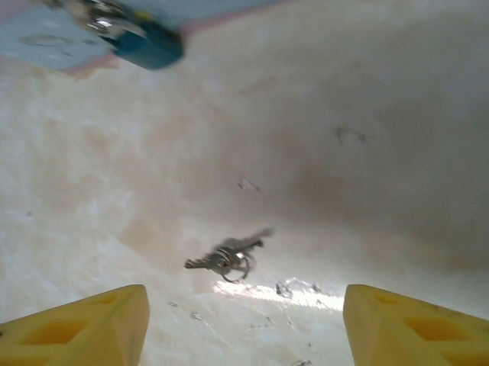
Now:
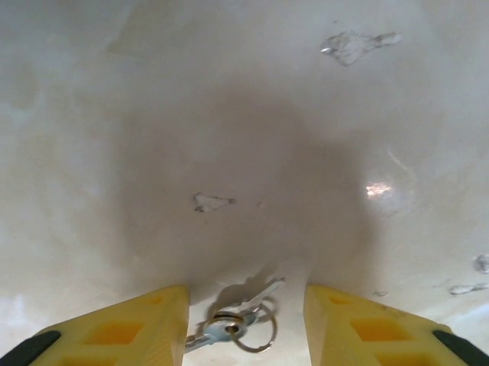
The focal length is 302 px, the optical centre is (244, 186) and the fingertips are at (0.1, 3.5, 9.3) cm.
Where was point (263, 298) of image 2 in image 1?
[247, 253]
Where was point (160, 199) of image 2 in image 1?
[225, 171]
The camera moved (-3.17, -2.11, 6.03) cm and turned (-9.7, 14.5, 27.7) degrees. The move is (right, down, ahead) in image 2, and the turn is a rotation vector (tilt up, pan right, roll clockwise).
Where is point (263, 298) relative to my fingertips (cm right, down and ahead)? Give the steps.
Match in image 1: (247, 253)
Lens distortion: small
Without the rotation = (247, 253) rotated by (9.7, -14.5, -27.7) degrees = (192, 212)
Shift in y = 212 - 298 = -86 px
Pixels from centre = 212 - 186 = 26 px
Depth = (focal length * move down - pixels from centre * move ahead) / shift = (302 * (-2.11) - 26 * 6.03) / (-86) = (-637.22 - 156.78) / (-86) = -794 / (-86) = 9.2 cm
Right of the camera = (x - centre x) * depth / focal length = (263 - 244) * 9.2 / 302 = 0.6 cm
Down from the camera = (y - centre y) * depth / focal length = (298 - 186) * 9.2 / 302 = 3.4 cm
From the fingertips = (right, down, depth) - fingertips = (0.6, 3.4, 9.2) - (0.1, 3.5, 9.3) = (0.5, -0.1, -0.1) cm
Between the fingers? yes
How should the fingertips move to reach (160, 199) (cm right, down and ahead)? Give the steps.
Match in image 1: (225, 171)
Lens distortion: small
Without the rotation = (225, 171) rotated by (9.7, -14.5, -27.7) degrees = (129, 149)
Shift in y = 149 - 199 = -50 px
Pixels from centre = 149 - 186 = -37 px
Depth = (focal length * move down - pixels from centre * move ahead) / shift = (302 * (-2.11) - (-37) * 6.03) / (-50) = (-637.22 - (-223.11)) / (-50) = -414.11 / (-50) = 8.3 cm
Right of the camera = (x - centre x) * depth / focal length = (160 - 244) * 8.3 / 302 = -2.3 cm
Down from the camera = (y - centre y) * depth / focal length = (199 - 186) * 8.3 / 302 = 0.4 cm
From the fingertips = (right, down, depth) - fingertips = (-2.3, 0.4, 8.3) - (0.1, 3.5, 9.3) = (-2.4, -3.1, -1.0) cm
Between the fingers? no
